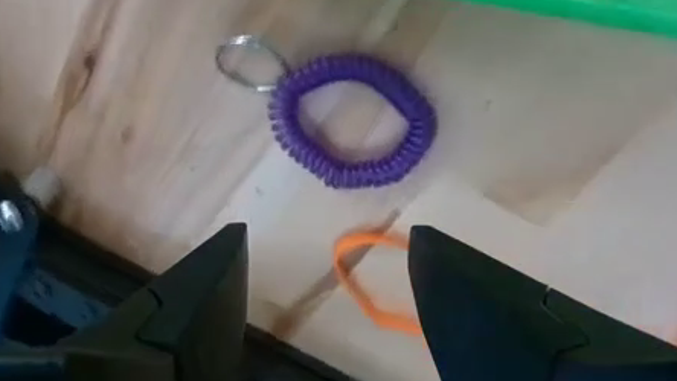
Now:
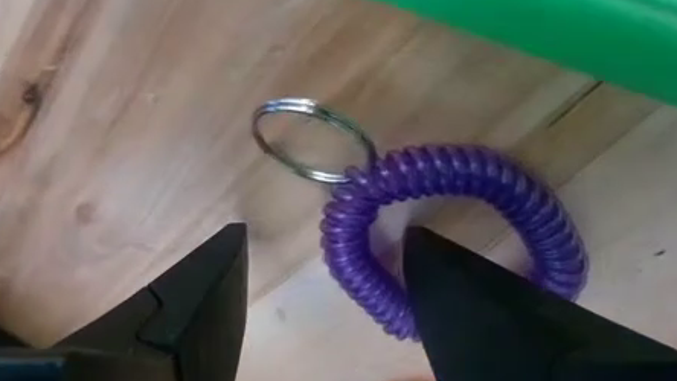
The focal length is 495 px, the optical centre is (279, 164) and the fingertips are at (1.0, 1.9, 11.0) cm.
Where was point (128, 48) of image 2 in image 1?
[142, 22]
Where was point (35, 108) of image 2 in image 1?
[90, 71]
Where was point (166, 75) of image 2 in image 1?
[165, 37]
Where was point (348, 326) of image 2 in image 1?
[304, 193]
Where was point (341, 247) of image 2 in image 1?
[282, 131]
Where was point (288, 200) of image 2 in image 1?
[247, 108]
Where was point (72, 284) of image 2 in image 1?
[122, 191]
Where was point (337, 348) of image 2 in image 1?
[301, 212]
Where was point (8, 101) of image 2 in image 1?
[76, 65]
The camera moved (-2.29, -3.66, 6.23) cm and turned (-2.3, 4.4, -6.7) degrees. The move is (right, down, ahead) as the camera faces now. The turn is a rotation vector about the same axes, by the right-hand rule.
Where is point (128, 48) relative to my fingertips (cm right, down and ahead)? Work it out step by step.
Match in image 1: (142, 22)
Lens distortion: small
With the camera's turn undone = (142, 22) rotated by (2.3, -4.4, 6.7) degrees = (118, -21)
Disparity in y = -21 − 48 = -69 px
Pixels from centre = -21 − 164 = -185 px
Depth = (focal length × move down − pixels from centre × move ahead) / disparity = (495 × (-3.66) − (-185) × 6.23) / (-69) = (-1811.7 − (-1152.55)) / (-69) = -659.15 / (-69) = 9.6 cm
Right of the camera = (x − centre x) × depth / focal length = (128 − 279) × 9.6 / 495 = -2.9 cm
Down from the camera = (y − centre y) × depth / focal length = (48 − 164) × 9.6 / 495 = -2.2 cm
Offset = (right, down, depth) − fingertips = (-2.9, -2.2, 9.6) − (1.0, 1.9, 11.0) = (-3.9, -4.1, -1.4) cm
Is that point where the fingertips would close? no
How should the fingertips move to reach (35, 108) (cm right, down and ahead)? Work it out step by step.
Match in image 1: (90, 71)
Lens distortion: small
With the camera's turn undone = (90, 71) rotated by (2.3, -4.4, 6.7) degrees = (57, 22)
Disparity in y = 22 − 108 = -86 px
Pixels from centre = 22 − 164 = -142 px
Depth = (focal length × move down − pixels from centre × move ahead) / disparity = (495 × (-3.66) − (-142) × 6.23) / (-86) = (-1811.7 − (-884.66)) / (-86) = -927.04 / (-86) = 10.8 cm
Right of the camera = (x − centre x) × depth / focal length = (35 − 279) × 10.8 / 495 = -5.3 cm
Down from the camera = (y − centre y) × depth / focal length = (108 − 164) × 10.8 / 495 = -1.2 cm
Offset = (right, down, depth) − fingertips = (-5.3, -1.2, 10.8) − (1.0, 1.9, 11.0) = (-6.3, -3.1, -0.2) cm
Is that point where the fingertips would close? no
